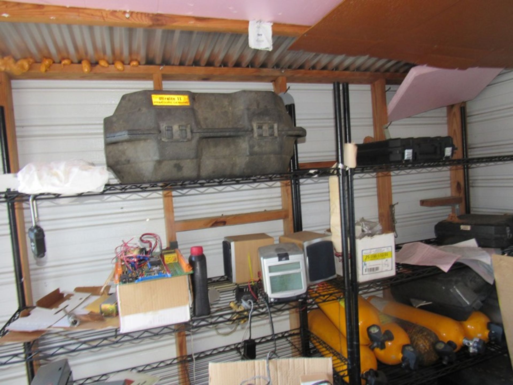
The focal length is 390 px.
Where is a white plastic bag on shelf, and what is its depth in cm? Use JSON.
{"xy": [62, 178], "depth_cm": 116.7}
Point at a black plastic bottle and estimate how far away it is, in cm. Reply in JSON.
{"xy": [199, 282], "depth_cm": 130.3}
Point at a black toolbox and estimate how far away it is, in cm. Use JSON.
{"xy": [199, 135], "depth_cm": 127.6}
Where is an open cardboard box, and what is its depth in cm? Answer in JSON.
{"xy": [154, 303], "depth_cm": 121.4}
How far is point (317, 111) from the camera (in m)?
2.027
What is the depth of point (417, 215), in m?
2.256
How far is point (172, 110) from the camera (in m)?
1.271
